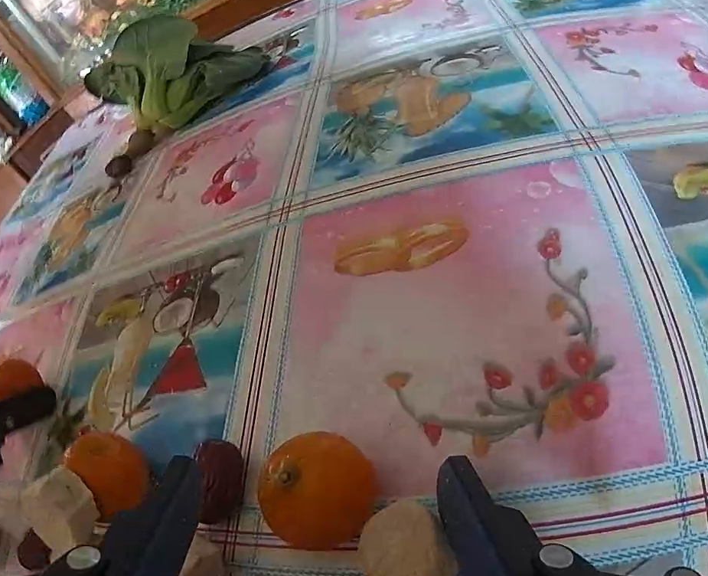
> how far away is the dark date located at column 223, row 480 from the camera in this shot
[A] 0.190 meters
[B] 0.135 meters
B
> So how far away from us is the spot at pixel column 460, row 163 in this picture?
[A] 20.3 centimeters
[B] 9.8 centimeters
A
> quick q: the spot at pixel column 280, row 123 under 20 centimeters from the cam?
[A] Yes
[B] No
B
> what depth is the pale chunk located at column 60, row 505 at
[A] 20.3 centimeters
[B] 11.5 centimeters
B
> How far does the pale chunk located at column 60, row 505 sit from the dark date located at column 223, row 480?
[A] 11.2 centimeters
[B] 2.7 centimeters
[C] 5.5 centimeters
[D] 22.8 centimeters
C
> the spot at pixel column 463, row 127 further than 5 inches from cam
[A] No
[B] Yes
B
